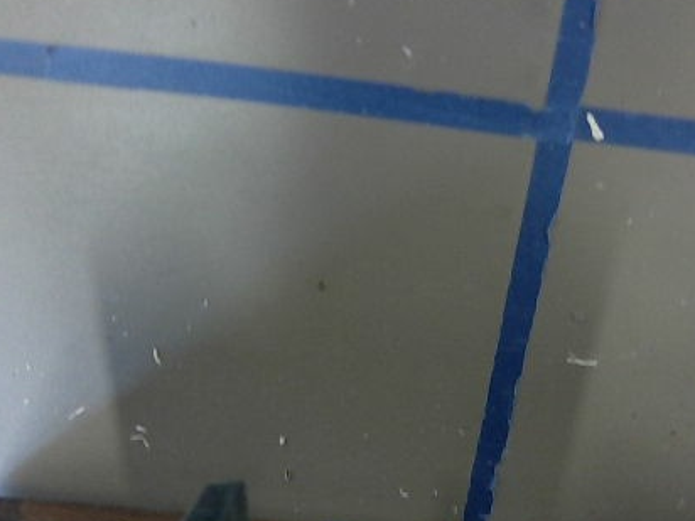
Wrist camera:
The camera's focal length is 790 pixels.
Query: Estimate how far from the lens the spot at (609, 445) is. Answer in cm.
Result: Maybe 25.9 centimeters.
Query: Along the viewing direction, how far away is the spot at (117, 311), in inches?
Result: I'd estimate 10.4 inches.
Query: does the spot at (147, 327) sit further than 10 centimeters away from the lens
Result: yes
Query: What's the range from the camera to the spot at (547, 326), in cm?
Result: About 24.3 centimeters.
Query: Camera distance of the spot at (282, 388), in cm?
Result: It's about 26.7 centimeters away.
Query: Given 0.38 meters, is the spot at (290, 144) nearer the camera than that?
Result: yes
